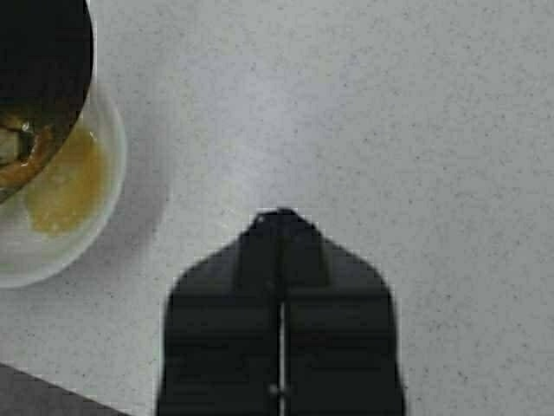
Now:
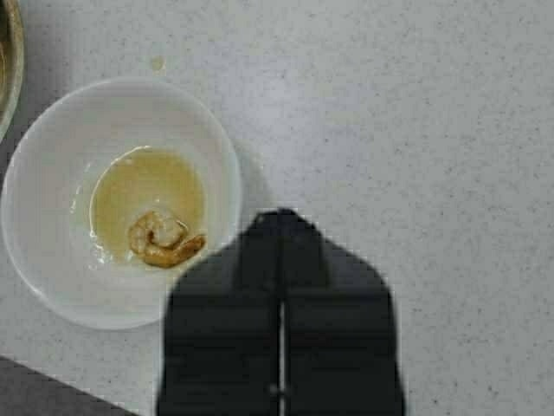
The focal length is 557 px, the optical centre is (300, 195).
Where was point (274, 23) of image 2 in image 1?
[244, 17]
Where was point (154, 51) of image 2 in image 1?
[125, 46]
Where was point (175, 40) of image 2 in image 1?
[146, 35]
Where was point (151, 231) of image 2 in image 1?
moved
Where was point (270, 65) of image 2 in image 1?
[240, 58]
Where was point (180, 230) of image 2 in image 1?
moved
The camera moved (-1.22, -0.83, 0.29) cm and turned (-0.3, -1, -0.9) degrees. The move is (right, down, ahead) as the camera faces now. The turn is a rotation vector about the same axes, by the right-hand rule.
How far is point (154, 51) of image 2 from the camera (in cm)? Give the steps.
In image 1: (125, 46)
Lens distortion: small
With the camera's turn undone = (125, 46) rotated by (0.3, 1, 0.9) degrees = (138, 41)
Shift in x = 138 − 154 = -16 px
Pixels from centre = 138 − 300 = -162 px
Depth = (focal length × move right − pixels from centre × move ahead) ÷ shift = (557 × (-1.22) − (-162) × 0.29) ÷ (-16) = (-679.54 − (-46.98)) ÷ (-16) = -632.56 ÷ (-16) = 39.5 cm
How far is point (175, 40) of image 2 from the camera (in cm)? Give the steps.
In image 1: (146, 35)
Lens distortion: small
With the camera's turn undone = (146, 35) rotated by (0.3, 1, 0.9) degrees = (159, 30)
Shift in x = 159 − 175 = -16 px
Pixels from centre = 159 − 300 = -141 px
Depth = (focal length × move right − pixels from centre × move ahead) ÷ shift = (557 × (-1.22) − (-141) × 0.29) ÷ (-16) = (-679.54 − (-40.89)) ÷ (-16) = -638.65 ÷ (-16) = 39.9 cm
